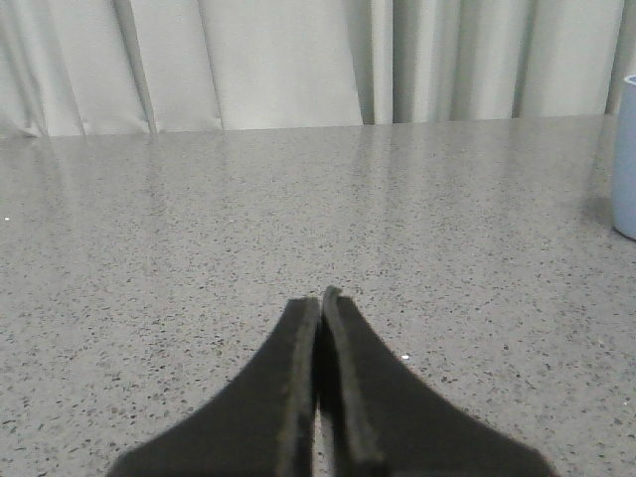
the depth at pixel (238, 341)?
About 24.8 cm
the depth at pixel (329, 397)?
About 9.3 cm
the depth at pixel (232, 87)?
About 65.2 cm
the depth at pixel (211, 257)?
About 33.2 cm
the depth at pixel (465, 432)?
About 6.4 cm
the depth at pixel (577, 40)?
About 67.1 cm
